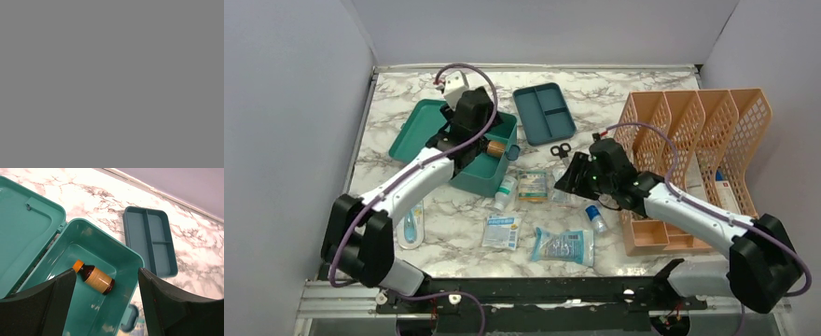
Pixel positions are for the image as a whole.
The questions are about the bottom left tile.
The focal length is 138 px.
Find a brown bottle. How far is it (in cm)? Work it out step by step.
Position in the image: (94, 277)
Endpoints: (74, 264), (111, 288)
Size in the image = √((111 - 74)² + (288 - 264)²) = 44 px
Actual size ≈ 9.8 cm
Depth = focal length · actual size / size in the image = 138 · 9.8 / 44 = 30.7 cm
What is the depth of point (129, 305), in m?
0.245
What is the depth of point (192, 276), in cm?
45.9
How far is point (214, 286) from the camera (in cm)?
48.5
